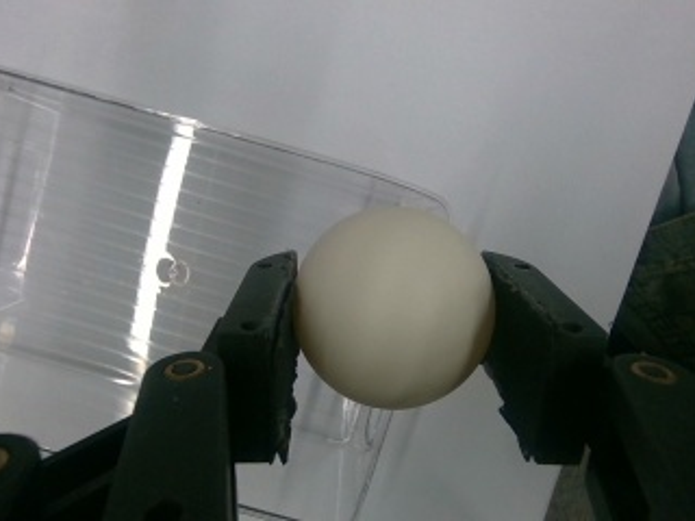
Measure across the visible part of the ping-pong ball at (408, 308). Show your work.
Physical span: about 3.5 cm
Opposite edges: (296, 308), (494, 308)
Span in pixels = 494 - 296 = 198 px
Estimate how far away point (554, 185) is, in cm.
27.2
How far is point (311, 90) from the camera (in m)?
0.265
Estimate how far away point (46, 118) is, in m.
0.268
